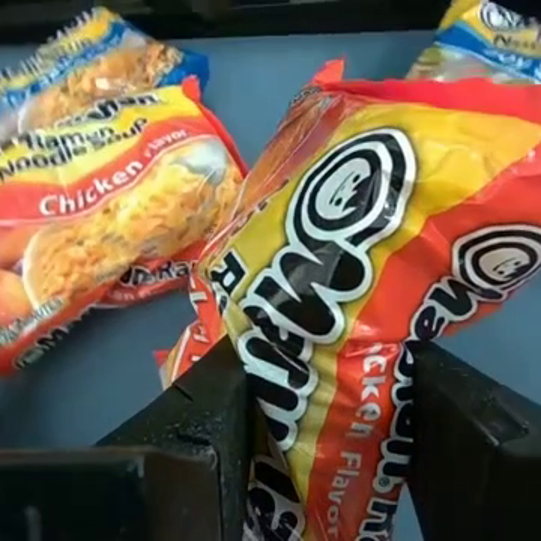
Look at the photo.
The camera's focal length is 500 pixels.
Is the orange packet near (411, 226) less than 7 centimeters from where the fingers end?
Yep.
